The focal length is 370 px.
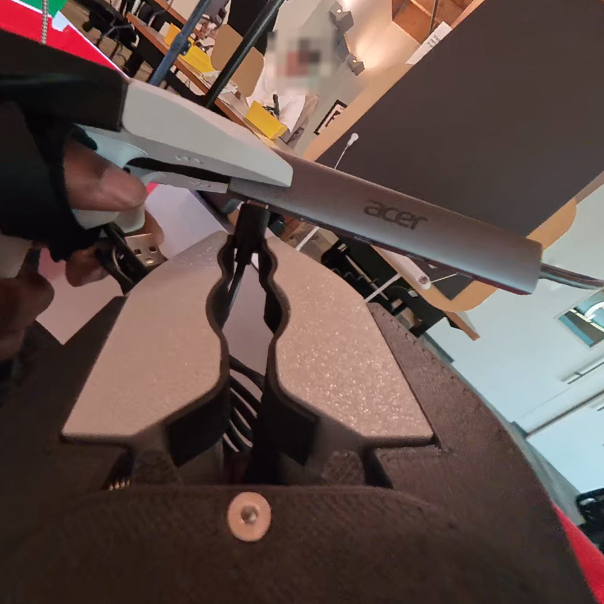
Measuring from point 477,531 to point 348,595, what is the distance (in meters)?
0.022

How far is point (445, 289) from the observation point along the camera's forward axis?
0.562 m

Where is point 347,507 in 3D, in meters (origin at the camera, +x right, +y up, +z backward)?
(0.006, -0.028, -0.056)

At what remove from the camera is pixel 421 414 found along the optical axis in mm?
75

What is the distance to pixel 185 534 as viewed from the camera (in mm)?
50

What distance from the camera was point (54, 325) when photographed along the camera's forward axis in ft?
0.774

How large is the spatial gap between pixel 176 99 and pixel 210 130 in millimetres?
13

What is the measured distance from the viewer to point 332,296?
0.324 ft

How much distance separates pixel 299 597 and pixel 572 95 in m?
0.698

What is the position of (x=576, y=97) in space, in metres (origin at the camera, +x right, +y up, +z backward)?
(0.372, 0.287, -0.543)

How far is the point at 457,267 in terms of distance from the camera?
0.145 meters

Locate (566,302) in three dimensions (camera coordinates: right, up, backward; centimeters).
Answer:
(278.1, 4.6, -447.3)

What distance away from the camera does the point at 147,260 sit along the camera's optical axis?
11.2 centimetres

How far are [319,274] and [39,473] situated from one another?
0.251 feet

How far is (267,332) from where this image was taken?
0.461m

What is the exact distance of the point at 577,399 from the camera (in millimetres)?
4693
